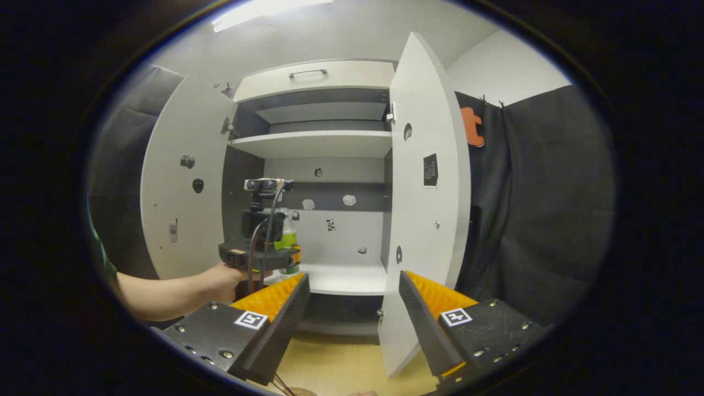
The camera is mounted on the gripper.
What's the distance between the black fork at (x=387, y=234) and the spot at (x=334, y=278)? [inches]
There isn't a black fork in this view.
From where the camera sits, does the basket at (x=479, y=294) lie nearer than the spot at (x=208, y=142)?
I can't find the basket in this picture.
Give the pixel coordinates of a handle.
(x=309, y=72)
